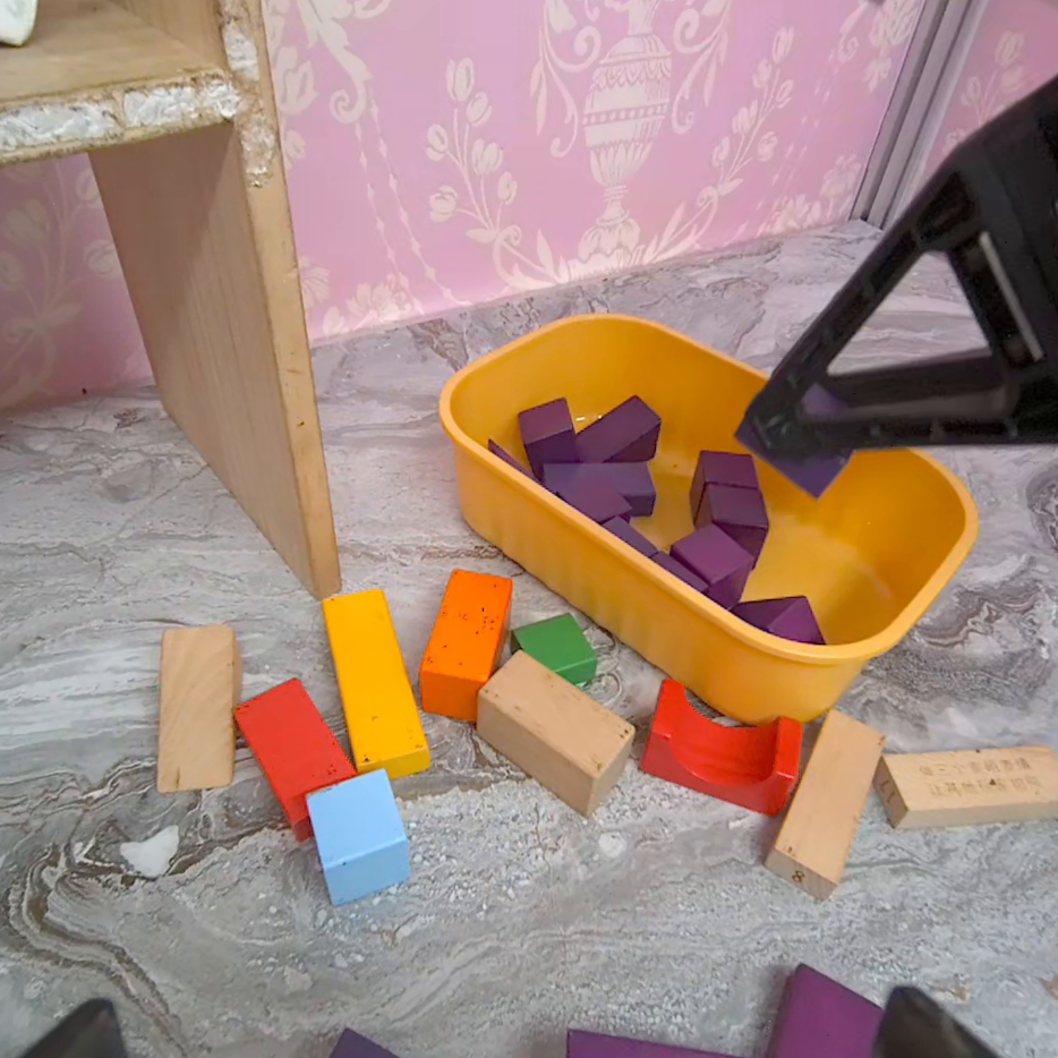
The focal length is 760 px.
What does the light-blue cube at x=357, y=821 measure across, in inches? 1.2 in
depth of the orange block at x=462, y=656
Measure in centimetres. 32.4 cm
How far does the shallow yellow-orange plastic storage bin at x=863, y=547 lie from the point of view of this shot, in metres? 0.407 m
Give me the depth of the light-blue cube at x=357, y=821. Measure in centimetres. 27.1 cm
